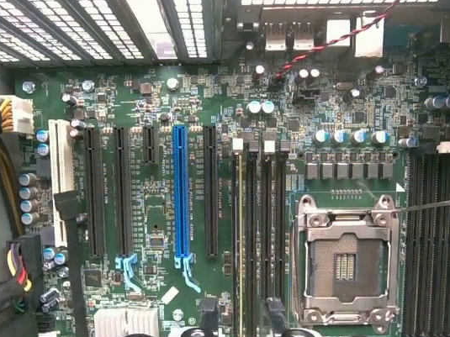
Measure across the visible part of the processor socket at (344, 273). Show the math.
Actual span ≈ 8.4 cm
Edge pixels: (344, 209), (344, 323)
Span in pixels = 323 − 209 = 114 px
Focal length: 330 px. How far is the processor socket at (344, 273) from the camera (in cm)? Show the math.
Distance = focal length × actual span / span in pixels = 330 × 8.4 / 114 = 24.3 cm
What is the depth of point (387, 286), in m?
0.234
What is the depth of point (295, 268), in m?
0.238
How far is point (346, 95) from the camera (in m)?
0.226
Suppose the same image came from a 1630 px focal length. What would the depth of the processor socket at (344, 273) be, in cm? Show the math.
Distance = focal length × actual span / span in pixels = 1630 × 8.4 / 114 = 120.1 cm
